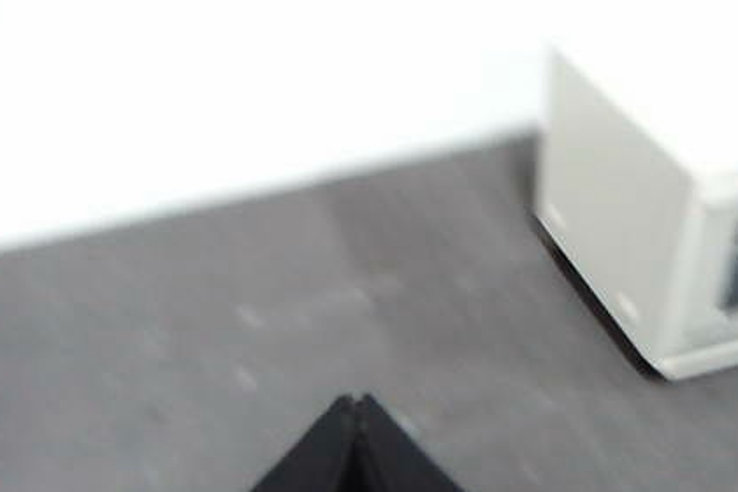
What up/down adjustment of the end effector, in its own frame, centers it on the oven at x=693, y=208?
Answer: 7.0 cm down
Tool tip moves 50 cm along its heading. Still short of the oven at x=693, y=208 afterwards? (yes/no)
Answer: no
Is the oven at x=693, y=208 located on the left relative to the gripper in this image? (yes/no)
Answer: no
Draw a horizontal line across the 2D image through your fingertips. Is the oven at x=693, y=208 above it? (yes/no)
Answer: yes
